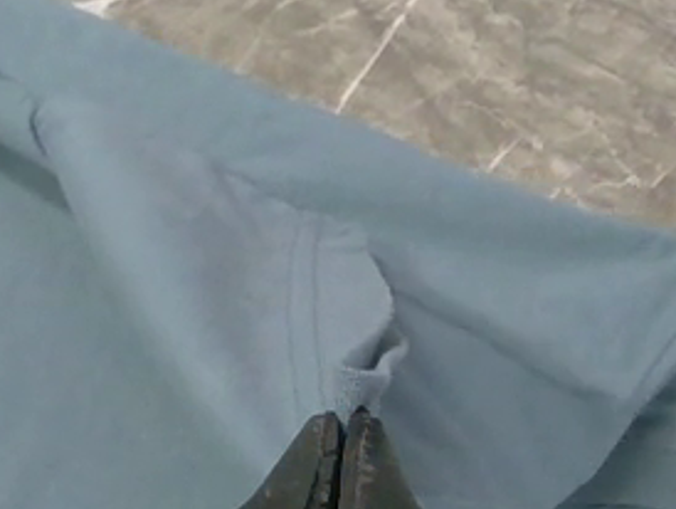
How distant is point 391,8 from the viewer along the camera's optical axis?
39.3 centimetres

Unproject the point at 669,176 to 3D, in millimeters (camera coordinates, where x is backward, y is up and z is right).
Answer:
(-351, 28, 121)

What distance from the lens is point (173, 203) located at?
339 millimetres

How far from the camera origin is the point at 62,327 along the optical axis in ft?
1.166

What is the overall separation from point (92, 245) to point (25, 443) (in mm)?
73

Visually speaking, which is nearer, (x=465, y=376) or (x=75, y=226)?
(x=465, y=376)

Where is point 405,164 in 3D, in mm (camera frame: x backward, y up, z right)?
(-365, 33, 25)

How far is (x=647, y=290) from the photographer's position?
1.063ft

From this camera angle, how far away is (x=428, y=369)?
0.324 m

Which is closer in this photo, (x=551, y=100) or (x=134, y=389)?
(x=134, y=389)

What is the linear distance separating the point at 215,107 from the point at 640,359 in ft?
0.609

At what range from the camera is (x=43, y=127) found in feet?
1.218

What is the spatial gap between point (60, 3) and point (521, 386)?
248 millimetres

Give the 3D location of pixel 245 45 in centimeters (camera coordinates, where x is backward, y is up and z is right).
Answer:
(-39.5, 8.2, -3.7)

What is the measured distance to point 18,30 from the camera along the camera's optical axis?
40.5cm

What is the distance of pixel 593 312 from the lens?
323mm

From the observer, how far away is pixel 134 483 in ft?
1.085

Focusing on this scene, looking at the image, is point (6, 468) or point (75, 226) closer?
point (6, 468)

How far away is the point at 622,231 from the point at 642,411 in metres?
0.066

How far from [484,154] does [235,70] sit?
0.105 meters

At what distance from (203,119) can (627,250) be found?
166 millimetres
